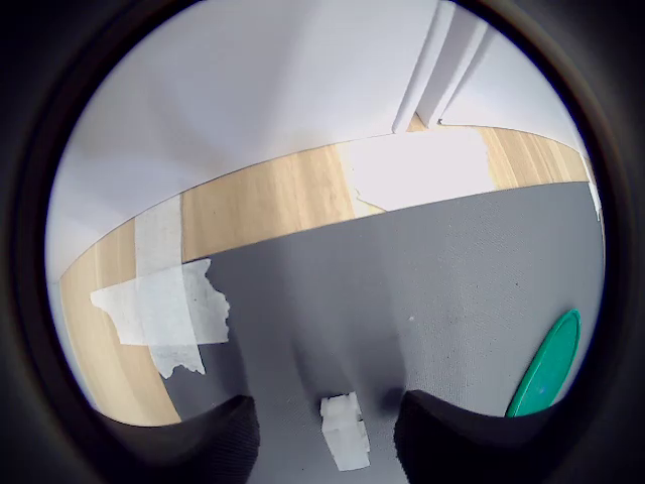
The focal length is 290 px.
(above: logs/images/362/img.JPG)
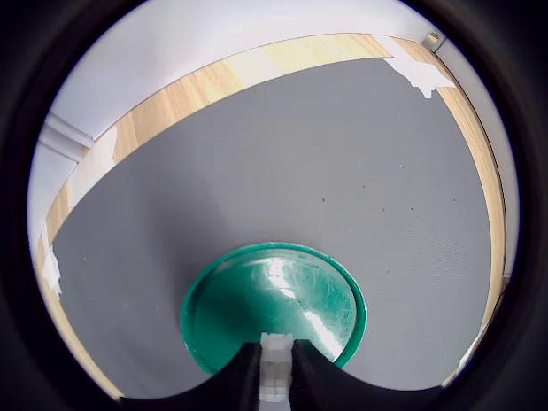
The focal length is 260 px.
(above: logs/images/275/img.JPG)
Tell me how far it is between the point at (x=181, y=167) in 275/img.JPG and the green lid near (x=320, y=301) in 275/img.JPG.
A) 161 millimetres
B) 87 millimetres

B

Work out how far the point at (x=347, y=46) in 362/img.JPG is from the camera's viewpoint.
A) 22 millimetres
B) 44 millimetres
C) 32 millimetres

B

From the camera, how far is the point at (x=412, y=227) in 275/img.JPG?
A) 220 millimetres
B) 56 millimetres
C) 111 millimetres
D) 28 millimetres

C

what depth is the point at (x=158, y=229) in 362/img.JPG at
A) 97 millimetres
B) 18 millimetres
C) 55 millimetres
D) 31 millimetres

A

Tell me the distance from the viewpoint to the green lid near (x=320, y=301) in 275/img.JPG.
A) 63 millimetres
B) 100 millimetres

B

